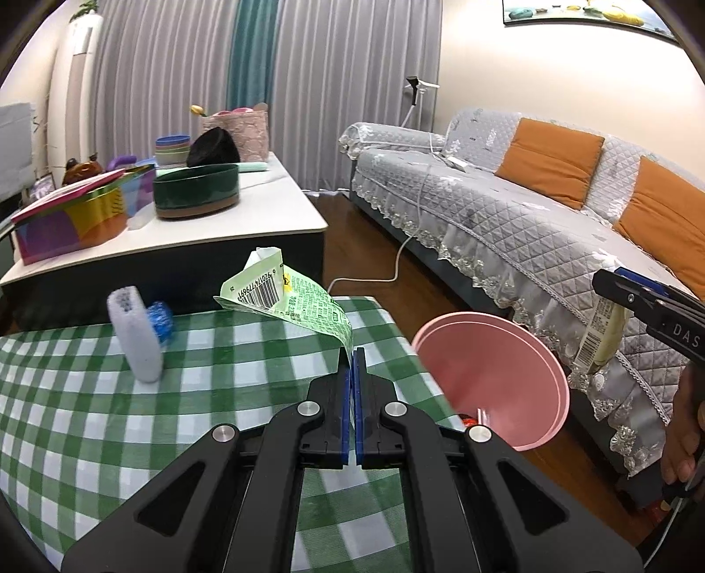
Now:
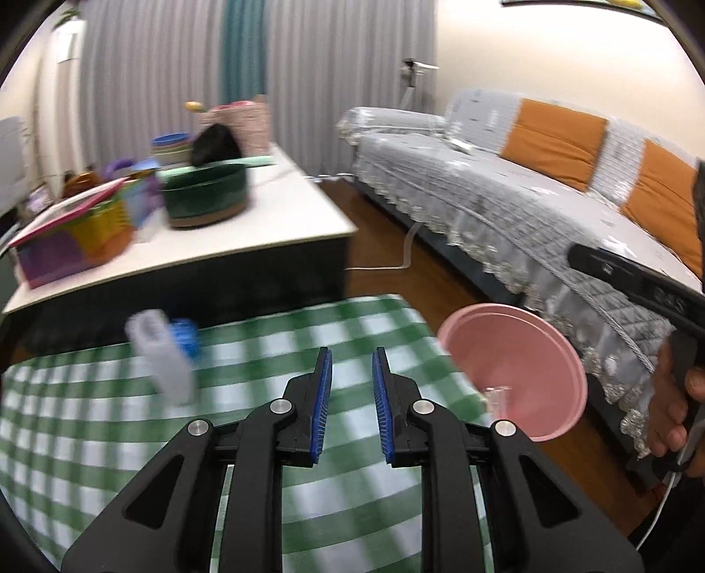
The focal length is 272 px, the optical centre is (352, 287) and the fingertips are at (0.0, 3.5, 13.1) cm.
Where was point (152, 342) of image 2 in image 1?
[128, 322]
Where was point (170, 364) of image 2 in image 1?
[143, 344]
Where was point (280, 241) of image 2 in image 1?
[260, 233]
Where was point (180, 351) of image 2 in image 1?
[153, 333]
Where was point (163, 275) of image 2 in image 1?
[147, 259]
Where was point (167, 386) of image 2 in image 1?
[137, 364]
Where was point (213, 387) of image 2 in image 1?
[180, 368]
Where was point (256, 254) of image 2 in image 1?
[236, 244]
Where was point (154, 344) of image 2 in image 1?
[130, 324]
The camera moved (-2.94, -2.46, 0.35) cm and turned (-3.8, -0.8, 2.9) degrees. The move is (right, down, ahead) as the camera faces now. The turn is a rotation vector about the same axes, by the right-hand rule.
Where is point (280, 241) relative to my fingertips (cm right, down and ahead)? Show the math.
Same point in image 1: (260, 233)
Lens distortion: too large to triangulate
Depth ≈ 28.1 cm
Right of the camera ≈ -7.7 cm
Down from the camera ≈ -4.9 cm
Offset = (right, down, depth) - fingertips = (-7.7, -4.9, 28.1) - (0.0, 3.5, 13.1) = (-7.7, -8.4, 15.0) cm
Between the fingers? no
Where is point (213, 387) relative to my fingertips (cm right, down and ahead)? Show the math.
Same point in image 1: (180, 368)
Lens distortion: too large to triangulate
Depth ≈ 23.9 cm
Right of the camera ≈ -14.2 cm
Down from the camera ≈ 10.2 cm
Offset = (right, down, depth) - fingertips = (-14.2, 10.2, 23.9) - (0.0, 3.5, 13.1) = (-14.2, 6.7, 10.8) cm
Between the fingers? no
